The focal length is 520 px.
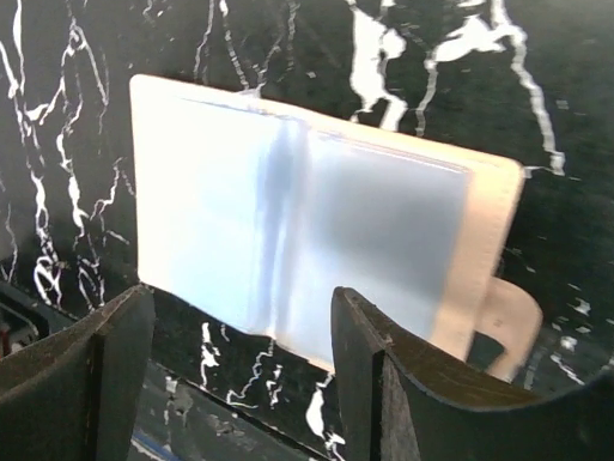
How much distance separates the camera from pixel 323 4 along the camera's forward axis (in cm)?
17.6

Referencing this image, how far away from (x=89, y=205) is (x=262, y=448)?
0.527ft

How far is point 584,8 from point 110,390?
5.94 inches

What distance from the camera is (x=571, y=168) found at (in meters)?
0.157

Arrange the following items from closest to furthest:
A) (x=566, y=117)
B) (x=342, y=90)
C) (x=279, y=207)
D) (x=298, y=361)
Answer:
(x=566, y=117) < (x=342, y=90) < (x=279, y=207) < (x=298, y=361)

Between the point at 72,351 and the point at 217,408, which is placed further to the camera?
the point at 217,408

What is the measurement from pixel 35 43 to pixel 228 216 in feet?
0.469

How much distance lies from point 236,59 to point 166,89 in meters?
0.034

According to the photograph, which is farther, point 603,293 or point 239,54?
point 239,54

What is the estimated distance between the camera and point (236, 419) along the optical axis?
27.4 cm

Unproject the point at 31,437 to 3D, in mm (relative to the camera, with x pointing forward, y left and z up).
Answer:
(67, 38, -28)

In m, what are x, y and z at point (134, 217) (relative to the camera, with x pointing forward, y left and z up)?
(0.259, 0.089, 0.007)

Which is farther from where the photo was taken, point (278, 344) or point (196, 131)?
point (278, 344)

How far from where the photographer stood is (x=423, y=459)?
2.65 inches

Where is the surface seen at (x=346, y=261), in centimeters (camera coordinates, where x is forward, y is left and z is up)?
(19.8, -1.4, -1.2)

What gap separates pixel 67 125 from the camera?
26.2cm

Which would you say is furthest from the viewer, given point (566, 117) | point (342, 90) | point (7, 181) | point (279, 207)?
point (7, 181)

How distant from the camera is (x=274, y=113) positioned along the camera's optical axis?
0.639 ft

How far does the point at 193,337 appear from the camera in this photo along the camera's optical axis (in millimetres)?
267

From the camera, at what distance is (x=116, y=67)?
23.2cm

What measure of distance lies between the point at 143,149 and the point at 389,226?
116 millimetres

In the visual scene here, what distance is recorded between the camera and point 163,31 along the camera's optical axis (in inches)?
8.34
